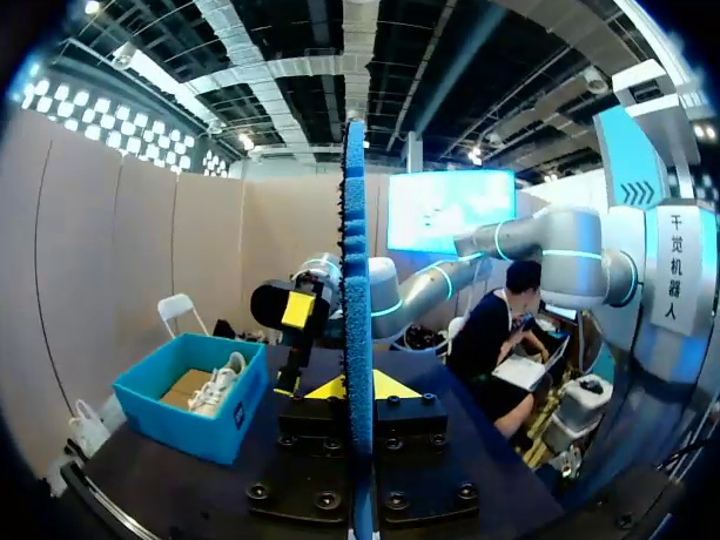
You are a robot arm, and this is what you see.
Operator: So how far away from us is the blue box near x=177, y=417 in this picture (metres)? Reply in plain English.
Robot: The distance from the camera to the blue box near x=177, y=417 comes out to 0.31m.
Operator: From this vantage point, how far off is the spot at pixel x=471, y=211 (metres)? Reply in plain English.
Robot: The distance from the camera to the spot at pixel x=471, y=211 comes out to 1.67m.
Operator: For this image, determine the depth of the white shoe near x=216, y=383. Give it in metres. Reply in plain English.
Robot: The distance between the lens and the white shoe near x=216, y=383 is 0.49m.
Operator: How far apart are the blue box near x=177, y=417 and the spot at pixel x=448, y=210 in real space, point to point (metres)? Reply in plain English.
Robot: The distance separating the blue box near x=177, y=417 and the spot at pixel x=448, y=210 is roughly 1.92m.
